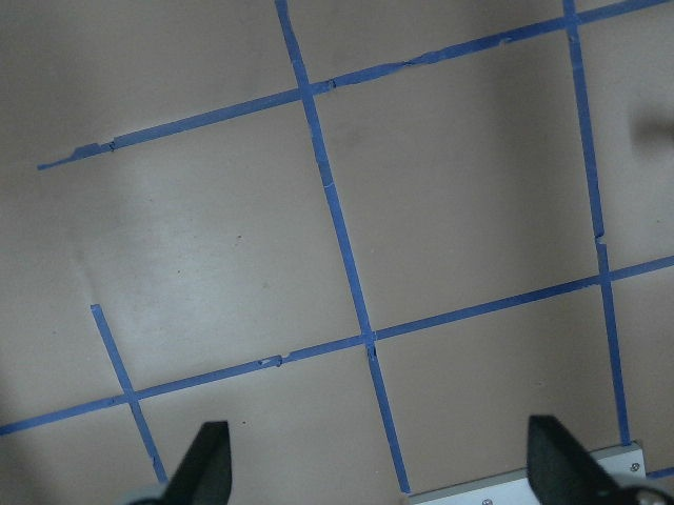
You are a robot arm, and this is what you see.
Of the spot at pixel (210, 43) and the spot at pixel (600, 485), the one nearer the lens is the spot at pixel (600, 485).
The spot at pixel (96, 46) sits 0.418 m from the camera.
In camera coordinates, the spot at pixel (477, 413) has a depth of 0.511 m.
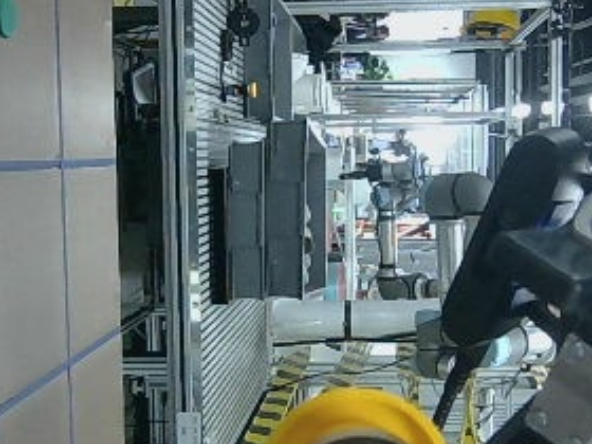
Of the spot at pixel (265, 155) and the spot at pixel (75, 193), the one nearer the lens is the spot at pixel (75, 193).
The spot at pixel (578, 216) sits 0.252 m from the camera.
In camera coordinates, the spot at pixel (540, 187) has a depth of 0.306 m.
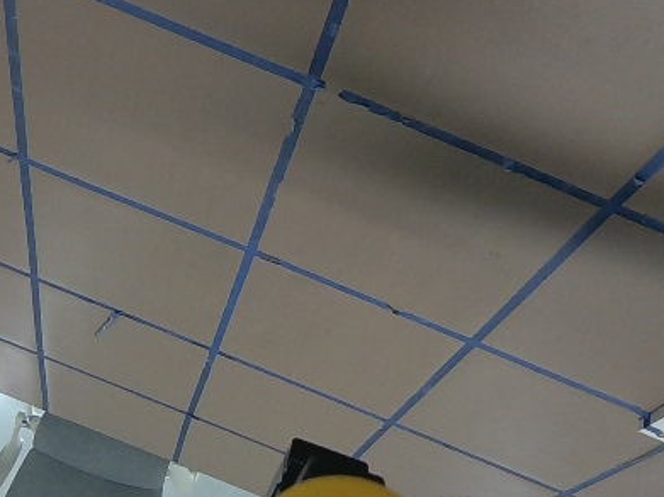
Of the spot at pixel (457, 243) and the spot at pixel (165, 331), the one nearer the lens is the spot at pixel (457, 243).
The spot at pixel (593, 44) sits 0.496 m from the camera.
In camera coordinates, the spot at pixel (447, 302) has a depth of 0.757 m.
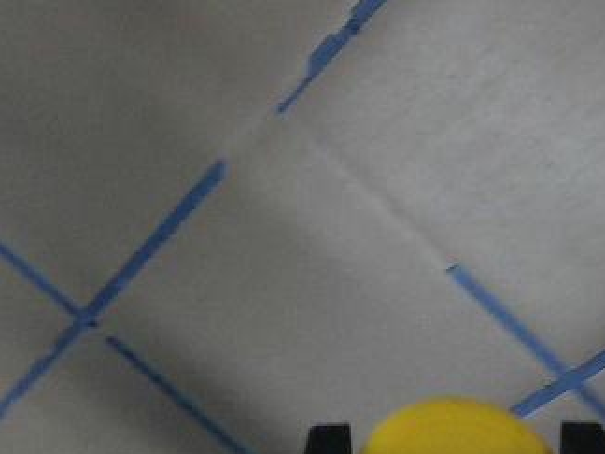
Of the spot at pixel (301, 210) and the spot at pixel (238, 391), the one nearer the lens is the spot at pixel (301, 210).
The spot at pixel (71, 187) sits 0.579 m from the camera.
In camera coordinates, the spot at pixel (137, 290) has a depth of 0.608 m.
